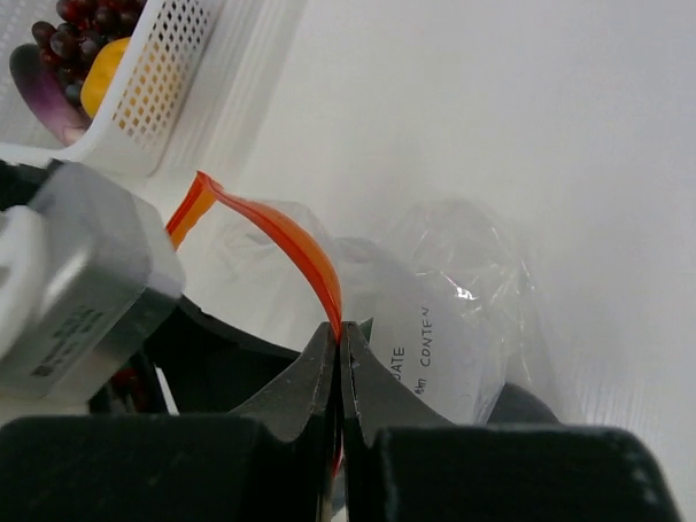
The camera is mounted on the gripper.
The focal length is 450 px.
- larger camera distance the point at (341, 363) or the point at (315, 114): the point at (315, 114)
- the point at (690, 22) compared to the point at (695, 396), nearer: the point at (695, 396)
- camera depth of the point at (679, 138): 0.321 m
